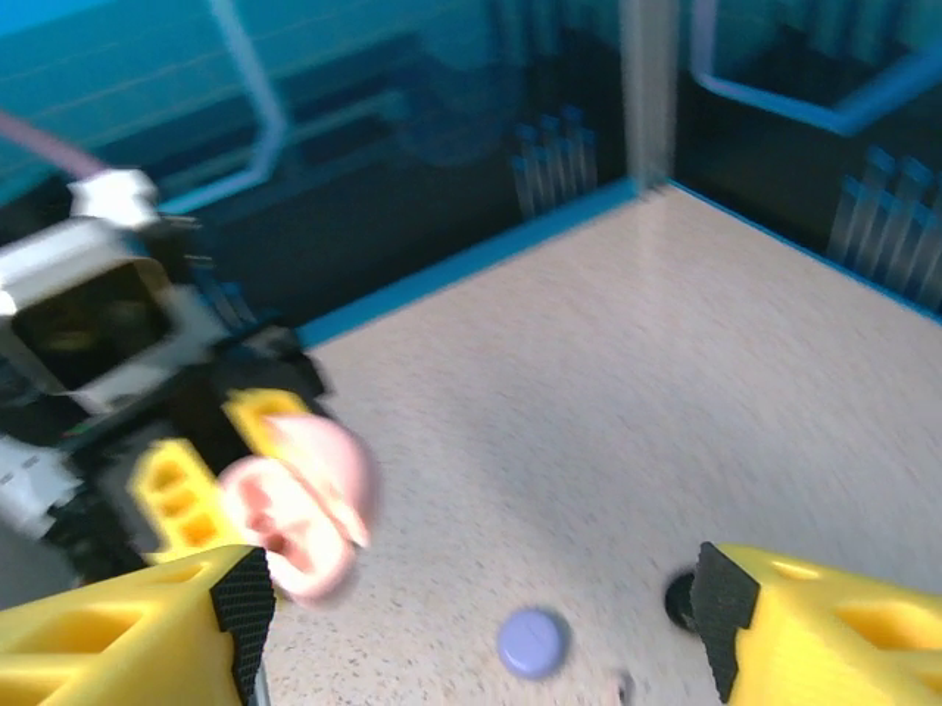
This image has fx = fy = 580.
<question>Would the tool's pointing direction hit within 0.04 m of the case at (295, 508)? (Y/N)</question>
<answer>N.</answer>
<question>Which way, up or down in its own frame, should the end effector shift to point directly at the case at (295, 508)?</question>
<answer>down</answer>
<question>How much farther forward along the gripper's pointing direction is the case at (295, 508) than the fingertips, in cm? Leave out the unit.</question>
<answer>6.1</answer>
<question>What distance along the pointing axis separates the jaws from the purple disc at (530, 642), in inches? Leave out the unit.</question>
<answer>8.5</answer>
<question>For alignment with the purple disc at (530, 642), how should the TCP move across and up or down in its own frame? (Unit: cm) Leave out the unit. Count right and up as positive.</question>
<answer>3.9, -29.7</answer>
